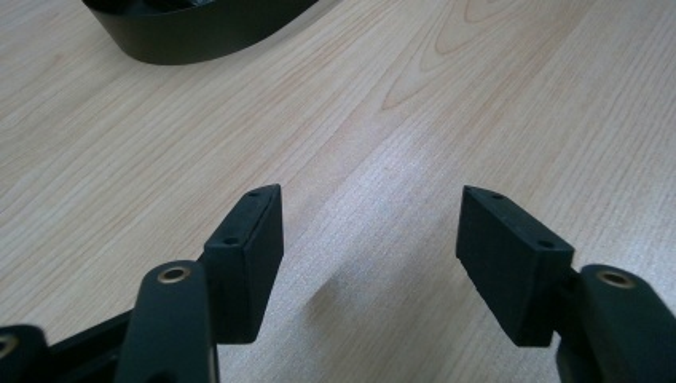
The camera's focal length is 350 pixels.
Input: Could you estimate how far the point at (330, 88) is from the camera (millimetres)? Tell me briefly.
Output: Roughly 175 mm from the viewpoint.
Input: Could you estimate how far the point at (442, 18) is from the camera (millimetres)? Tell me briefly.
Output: Roughly 191 mm from the viewpoint.
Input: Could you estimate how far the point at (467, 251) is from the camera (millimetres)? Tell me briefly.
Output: Roughly 94 mm from the viewpoint.
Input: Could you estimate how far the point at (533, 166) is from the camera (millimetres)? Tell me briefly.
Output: Roughly 133 mm from the viewpoint.
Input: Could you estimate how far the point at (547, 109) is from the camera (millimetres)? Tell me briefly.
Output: Roughly 146 mm from the viewpoint.
